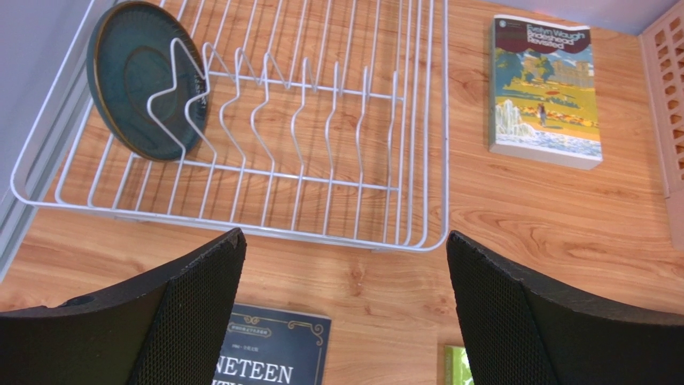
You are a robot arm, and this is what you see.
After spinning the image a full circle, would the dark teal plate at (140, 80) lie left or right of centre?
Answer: Left.
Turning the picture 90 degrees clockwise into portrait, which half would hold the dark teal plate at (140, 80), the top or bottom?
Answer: Top.
